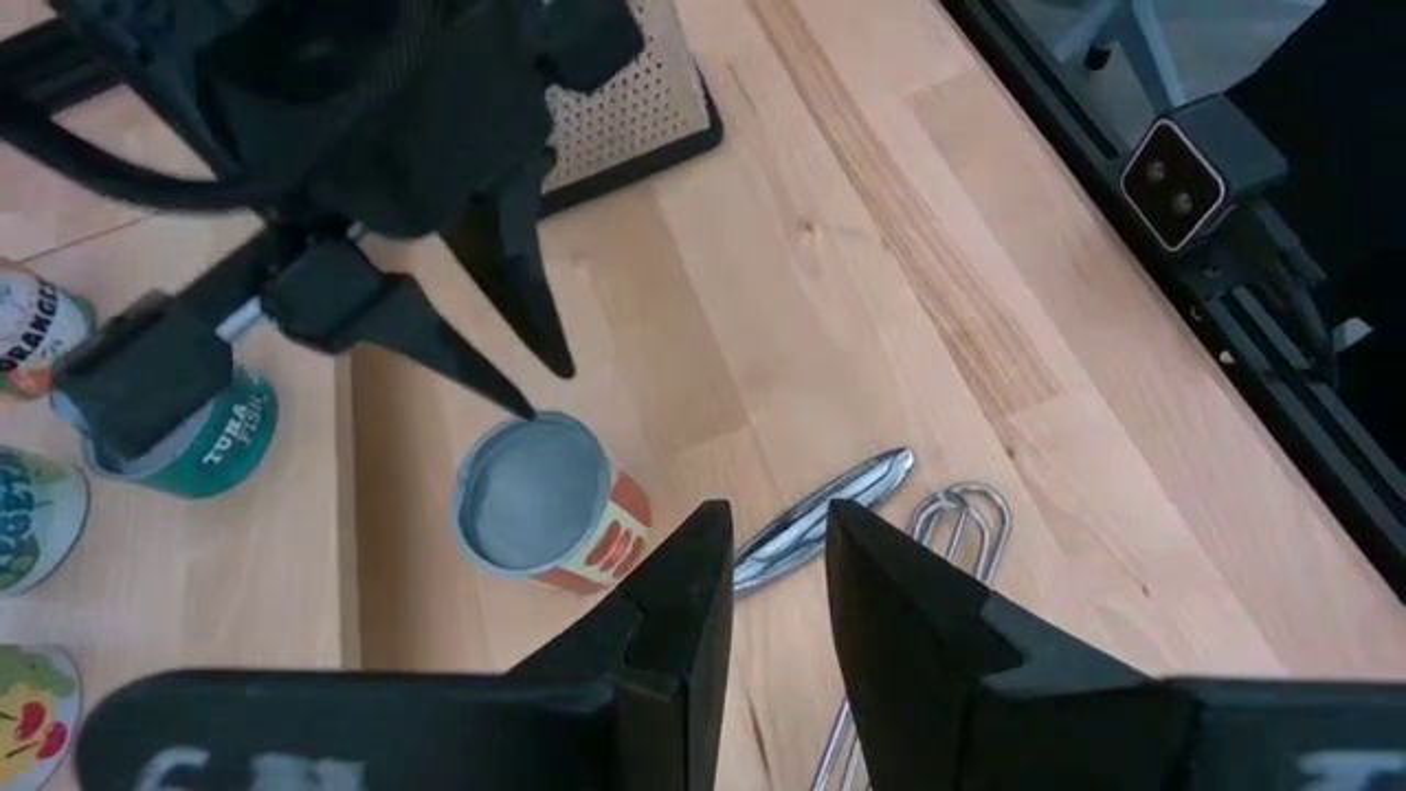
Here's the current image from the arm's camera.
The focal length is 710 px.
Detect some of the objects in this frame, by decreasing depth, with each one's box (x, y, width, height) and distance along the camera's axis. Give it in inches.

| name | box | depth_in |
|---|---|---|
| metal whisk | [811, 481, 202, 310] | 11.4 |
| open tin can | [450, 413, 200, 180] | 10.4 |

